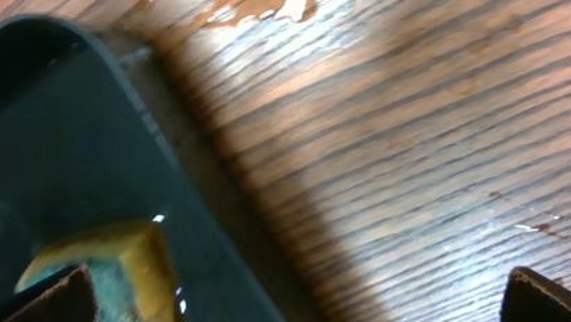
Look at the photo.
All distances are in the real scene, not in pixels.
**Please determine how far apart the spot at 422,239 and the spot at 179,22 are. No need to be exact.**
Around 5 inches, point to point.

**Please determine how far apart the wooden desk at 481,86 and the spot at 413,38 are. No need to be exact.**
Around 1 inch, point to point.

**Please determine how far apart the spot at 434,3 and the spot at 108,3 are. No need to be exact.**
Around 5 inches, point to point.

**Please determine how far apart the spot at 349,75 and the spot at 300,17 are. No need to be exact.**
Around 1 inch, point to point.

**What's the depth of the wooden desk at 481,86 in this frame? No need to be exact.**
Maybe 6 inches.

**Is the spot at 300,17 less than 10 inches from the camera? Yes or no?**
Yes

**How far away does the spot at 349,75 sit from the point where this was shot? No need to be exact.**
Roughly 6 inches.

